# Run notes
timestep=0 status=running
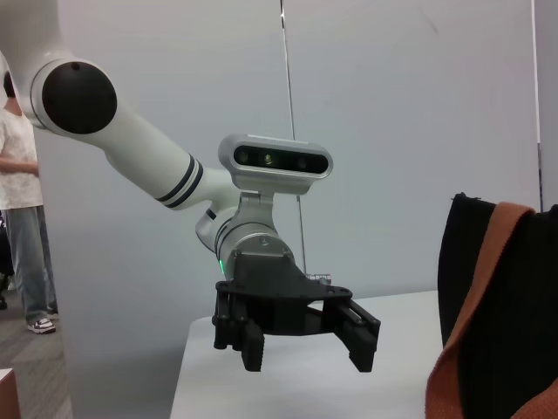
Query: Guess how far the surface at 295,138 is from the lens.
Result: 84.1 centimeters from the camera.
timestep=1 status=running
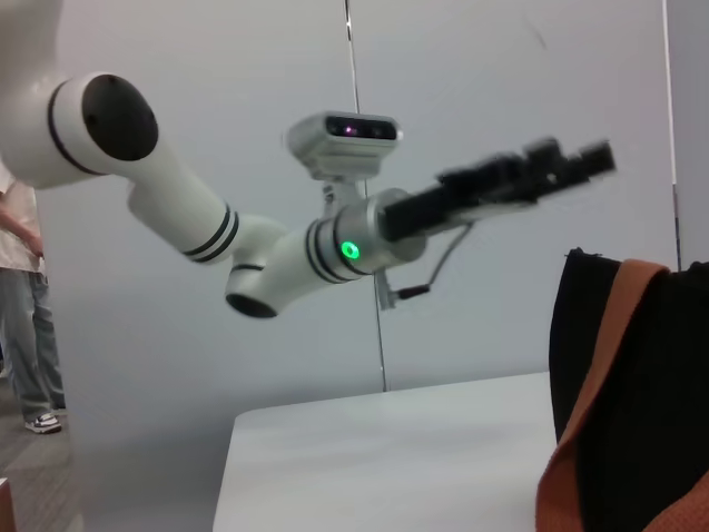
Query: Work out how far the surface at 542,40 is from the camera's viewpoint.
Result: I'd estimate 85.8 centimeters.
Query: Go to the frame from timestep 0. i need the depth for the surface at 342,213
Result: Somewhere near 86.2 centimeters.
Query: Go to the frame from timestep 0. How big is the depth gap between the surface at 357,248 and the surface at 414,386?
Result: The surface at 357,248 sits 33.8 centimeters further back.
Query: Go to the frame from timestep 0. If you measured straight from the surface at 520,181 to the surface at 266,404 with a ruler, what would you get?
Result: Just about 61.1 centimeters.
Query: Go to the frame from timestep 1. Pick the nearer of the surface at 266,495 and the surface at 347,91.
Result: Pretty sure it's the surface at 266,495.
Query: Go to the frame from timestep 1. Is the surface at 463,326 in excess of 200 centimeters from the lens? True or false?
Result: false
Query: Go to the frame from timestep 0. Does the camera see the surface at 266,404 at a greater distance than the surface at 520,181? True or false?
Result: false
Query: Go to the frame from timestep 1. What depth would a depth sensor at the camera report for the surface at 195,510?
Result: The depth is 84.5 centimeters.
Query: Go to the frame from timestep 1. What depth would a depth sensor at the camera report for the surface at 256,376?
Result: Maybe 84.7 centimeters.
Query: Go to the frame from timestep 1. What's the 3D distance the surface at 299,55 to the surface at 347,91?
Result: Roughly 7.2 centimeters in a straight line.
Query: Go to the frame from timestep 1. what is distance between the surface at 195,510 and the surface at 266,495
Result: ~31.9 centimeters
